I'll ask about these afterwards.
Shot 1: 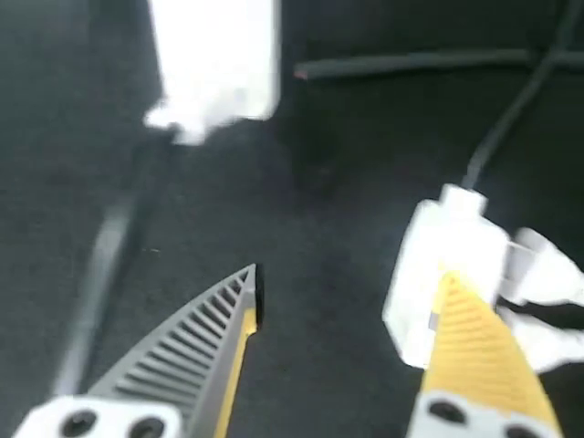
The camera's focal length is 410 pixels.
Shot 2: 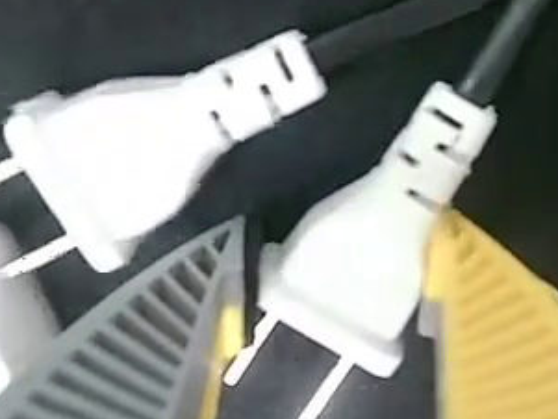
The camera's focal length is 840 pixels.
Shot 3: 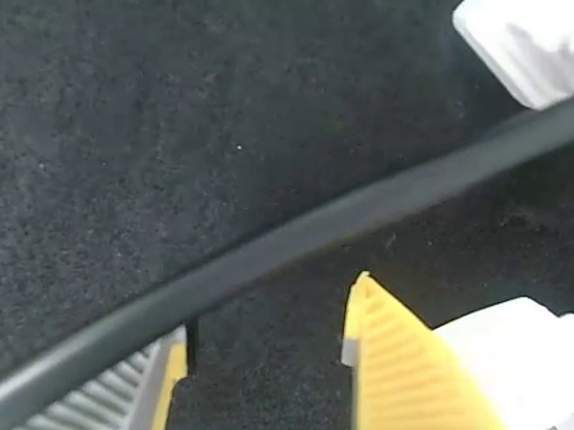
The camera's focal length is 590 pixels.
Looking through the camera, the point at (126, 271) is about 14.7 cm away.
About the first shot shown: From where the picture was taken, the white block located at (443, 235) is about 11.6 cm away.
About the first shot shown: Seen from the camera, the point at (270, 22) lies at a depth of 11.3 cm.
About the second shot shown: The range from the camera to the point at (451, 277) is 11.2 cm.
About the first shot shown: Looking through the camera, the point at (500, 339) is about 9.0 cm away.
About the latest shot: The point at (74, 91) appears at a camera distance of 13.3 cm.
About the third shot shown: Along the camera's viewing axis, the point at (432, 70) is 14.2 cm out.
